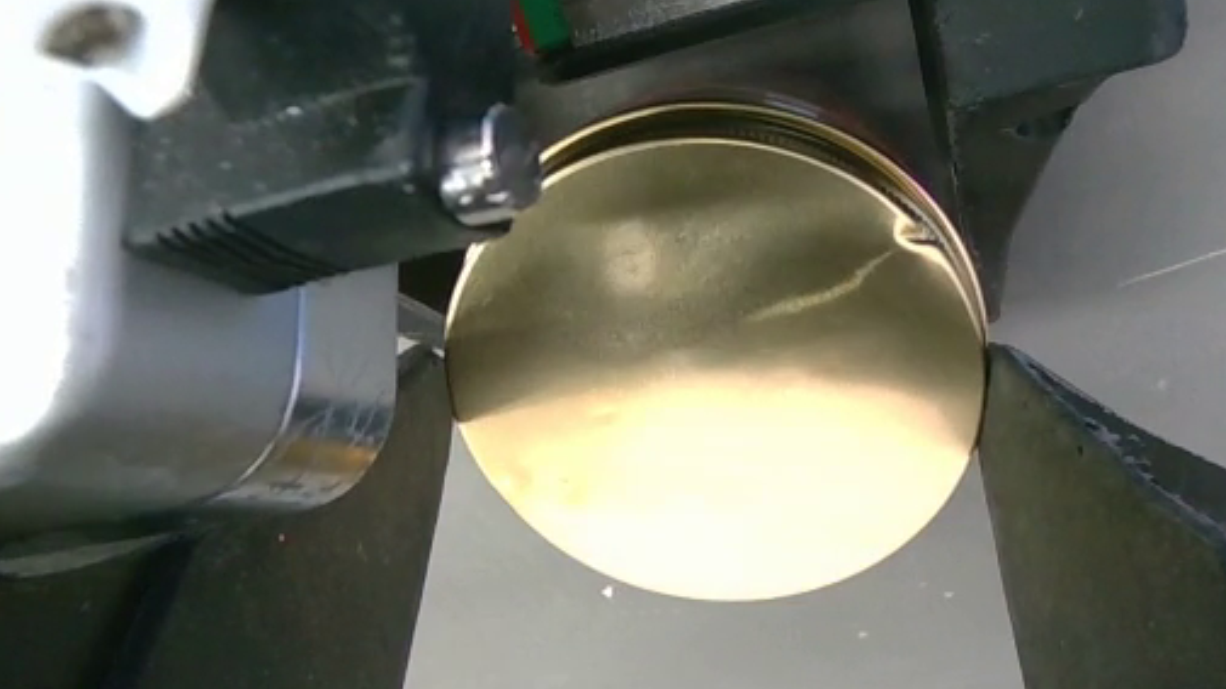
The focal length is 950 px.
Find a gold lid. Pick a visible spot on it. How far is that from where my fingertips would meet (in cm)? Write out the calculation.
Where the fingertips would meet: at (718, 370), depth ≈ 14.9 cm
Gold lid: at (719, 348), depth ≈ 14.0 cm
Ahead = object depth − fingertip depth = 14.0 − 14.9 = -0.9 cm
Right of the fingertips ≈ 0.0 cm
Down from the fingertips ≈ -0.4 cm
Straight-line distance = √(ahead² + right² + down²) = √((-0.9)² + 0.0² + (-0.4)²) = 1.0 cm
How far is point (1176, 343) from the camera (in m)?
0.206
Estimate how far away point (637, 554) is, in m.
0.154
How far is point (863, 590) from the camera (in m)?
0.230
